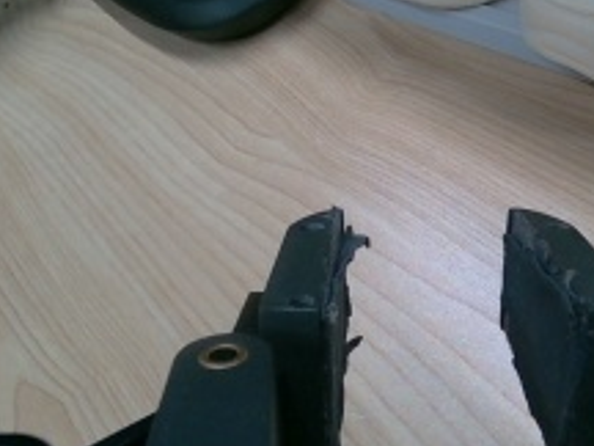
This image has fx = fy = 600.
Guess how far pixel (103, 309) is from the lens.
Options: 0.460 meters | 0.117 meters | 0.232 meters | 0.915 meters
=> 0.232 meters
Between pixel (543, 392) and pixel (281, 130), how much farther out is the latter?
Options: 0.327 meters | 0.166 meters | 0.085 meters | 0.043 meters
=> 0.166 meters
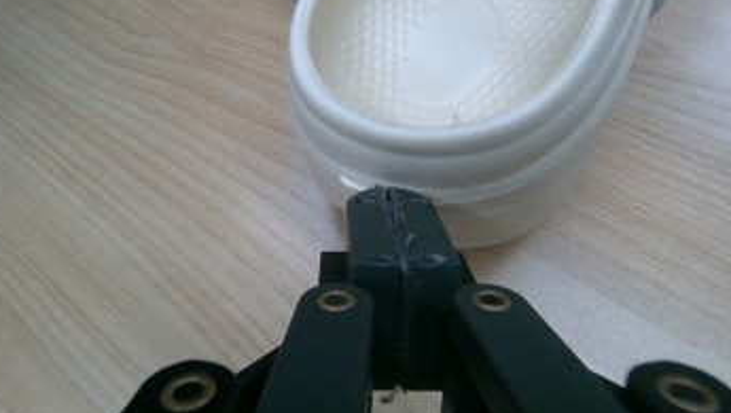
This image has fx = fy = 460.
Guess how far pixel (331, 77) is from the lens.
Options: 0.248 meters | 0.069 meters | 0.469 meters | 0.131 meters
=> 0.131 meters
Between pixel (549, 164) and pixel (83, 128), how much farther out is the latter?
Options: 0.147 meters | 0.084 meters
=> 0.084 meters
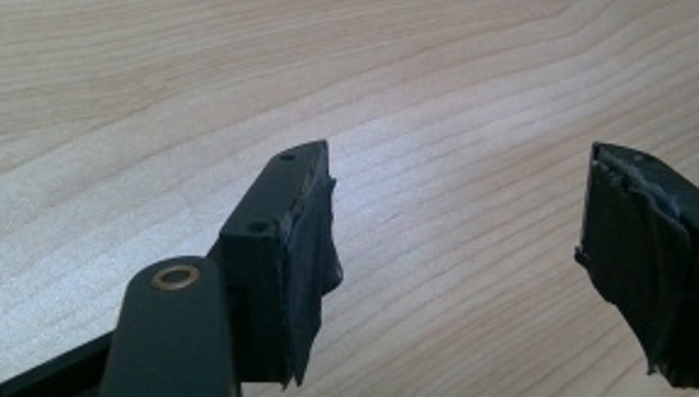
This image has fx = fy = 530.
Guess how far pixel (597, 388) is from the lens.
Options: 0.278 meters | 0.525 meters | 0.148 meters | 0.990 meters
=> 0.148 meters
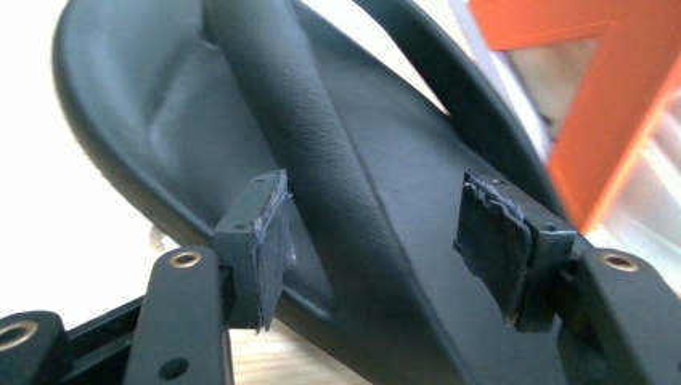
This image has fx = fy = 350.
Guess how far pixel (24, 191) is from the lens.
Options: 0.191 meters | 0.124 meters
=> 0.124 meters
